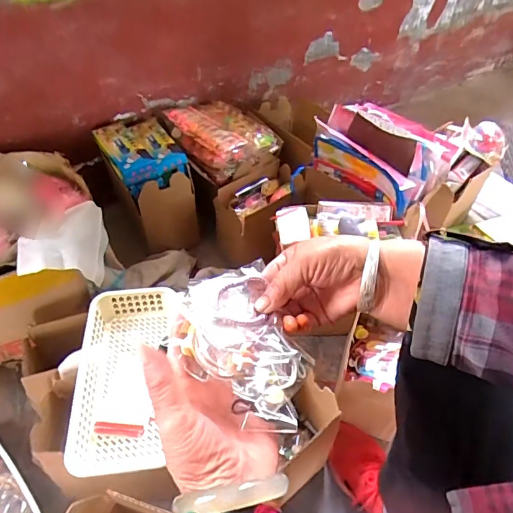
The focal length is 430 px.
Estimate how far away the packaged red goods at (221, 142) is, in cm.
103.1
